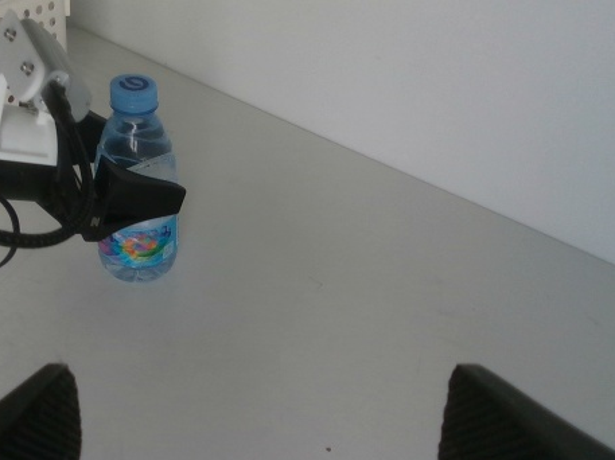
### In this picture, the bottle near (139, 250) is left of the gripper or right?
left

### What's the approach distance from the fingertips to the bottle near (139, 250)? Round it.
roughly 34 centimetres

